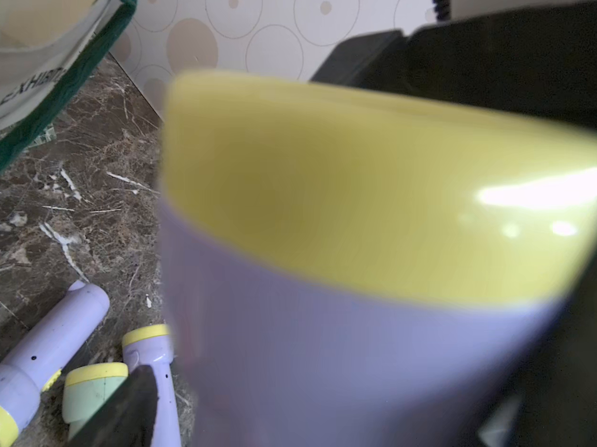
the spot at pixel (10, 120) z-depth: 18.6 cm
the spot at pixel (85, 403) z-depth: 23.1 cm
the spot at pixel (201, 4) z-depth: 52.2 cm
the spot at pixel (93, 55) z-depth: 19.6 cm
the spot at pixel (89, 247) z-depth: 32.3 cm
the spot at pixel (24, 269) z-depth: 26.5 cm
